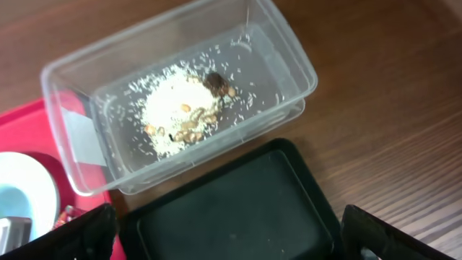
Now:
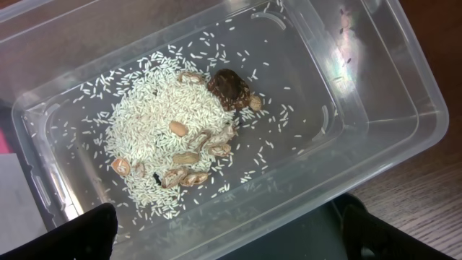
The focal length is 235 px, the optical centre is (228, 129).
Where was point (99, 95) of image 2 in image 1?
[140, 90]
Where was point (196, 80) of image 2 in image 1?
[197, 80]
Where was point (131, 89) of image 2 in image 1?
[158, 86]
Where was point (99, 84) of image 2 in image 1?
[140, 83]
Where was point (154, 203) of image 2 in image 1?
[168, 152]
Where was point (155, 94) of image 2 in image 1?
[172, 89]
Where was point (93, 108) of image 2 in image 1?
[135, 97]
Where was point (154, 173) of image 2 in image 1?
[169, 134]
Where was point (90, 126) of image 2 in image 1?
[133, 107]
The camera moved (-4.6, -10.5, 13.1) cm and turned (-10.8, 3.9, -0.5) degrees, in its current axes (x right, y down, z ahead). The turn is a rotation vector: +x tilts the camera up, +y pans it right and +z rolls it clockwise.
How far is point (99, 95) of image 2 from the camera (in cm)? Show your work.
In image 1: (140, 90)
Lens distortion: small
Without the rotation = (140, 90) rotated by (10.8, -3.9, 0.5) degrees = (117, 40)
Disparity in y = 40 − 95 = -55 px
Pixels from centre = 40 − 129 = -89 px
Depth = (focal length × move down − pixels from centre × move ahead) / disparity = (235 × (-10.5) − (-89) × 13.1) / (-55) = (-2467.5 − (-1165.9)) / (-55) = -1301.6 / (-55) = 23.7 cm
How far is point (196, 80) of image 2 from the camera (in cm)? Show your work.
In image 1: (197, 80)
Lens distortion: small
Without the rotation = (197, 80) rotated by (10.8, -3.9, 0.5) degrees = (179, 30)
Disparity in y = 30 − 80 = -50 px
Pixels from centre = 30 − 129 = -99 px
Depth = (focal length × move down − pixels from centre × move ahead) / disparity = (235 × (-10.5) − (-99) × 13.1) / (-50) = (-2467.5 − (-1296.9)) / (-50) = -1170.6 / (-50) = 23.4 cm
